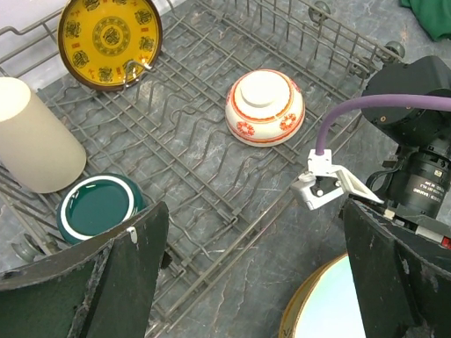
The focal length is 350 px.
### Is the yellow plate located at (109,33) located on the left relative to the gripper in this image?
yes

### Tell me how much farther the gripper must advance to line up with the yellow plate located at (109,33). Use centimetres. Number only.
36.5

